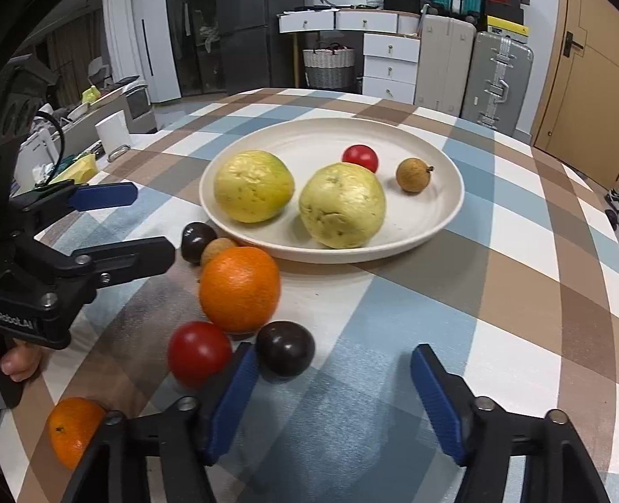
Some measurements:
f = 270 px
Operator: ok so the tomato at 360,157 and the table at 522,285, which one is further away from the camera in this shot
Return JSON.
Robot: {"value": "tomato"}
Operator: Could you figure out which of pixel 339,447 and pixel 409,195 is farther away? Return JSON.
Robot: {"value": "pixel 409,195"}
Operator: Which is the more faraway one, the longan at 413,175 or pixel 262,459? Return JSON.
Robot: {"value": "longan at 413,175"}
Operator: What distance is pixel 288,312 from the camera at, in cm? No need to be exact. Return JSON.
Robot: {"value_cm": 15}
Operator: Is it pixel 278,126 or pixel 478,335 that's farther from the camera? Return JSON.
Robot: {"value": "pixel 278,126"}
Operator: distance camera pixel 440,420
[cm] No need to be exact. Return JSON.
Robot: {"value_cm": 7}
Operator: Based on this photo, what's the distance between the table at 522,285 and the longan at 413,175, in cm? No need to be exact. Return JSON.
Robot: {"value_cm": 12}
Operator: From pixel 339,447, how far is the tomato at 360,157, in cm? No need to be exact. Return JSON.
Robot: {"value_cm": 20}
